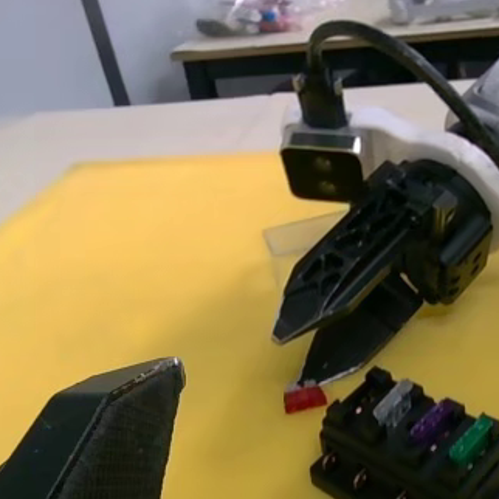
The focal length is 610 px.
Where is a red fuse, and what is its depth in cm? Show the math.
Position in the image: (299, 397)
Edges: (284, 401), (322, 392)
Apparent size = √((322 - 284)² + (401 - 392)²) = 39 px
Real size ≈ 1.5 cm
Distance = focal length × real size / apparent size = 610 × 1.5 / 39 = 23.5 cm
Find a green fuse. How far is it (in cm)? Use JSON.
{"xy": [465, 451], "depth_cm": 17.5}
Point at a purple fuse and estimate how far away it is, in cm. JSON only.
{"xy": [431, 425], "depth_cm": 18.5}
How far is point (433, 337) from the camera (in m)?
0.25
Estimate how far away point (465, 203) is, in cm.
23.3
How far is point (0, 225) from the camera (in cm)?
45.9
